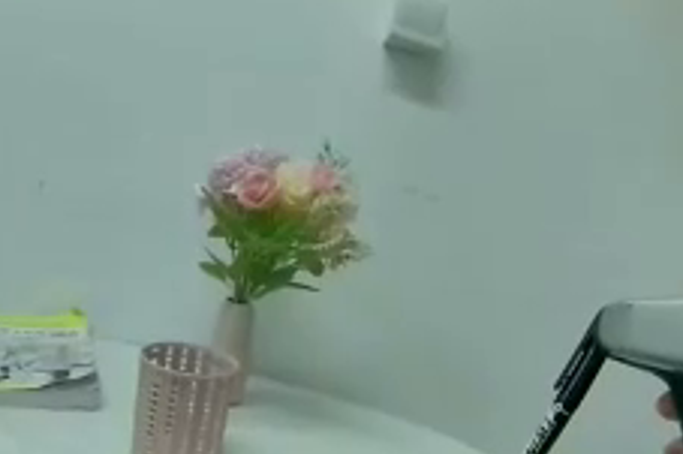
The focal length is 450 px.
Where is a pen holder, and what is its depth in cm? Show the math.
Position in the image: (188, 410)
Endpoints: (137, 405), (227, 415)
Size in the image = √((227 - 137)² + (415 - 405)²) = 91 px
Actual size ≈ 7.8 cm
Depth = focal length · actual size / size in the image = 450 · 7.8 / 91 = 38.6 cm
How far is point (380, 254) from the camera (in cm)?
72.6
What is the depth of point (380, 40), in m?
0.680
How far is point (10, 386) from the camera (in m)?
0.423
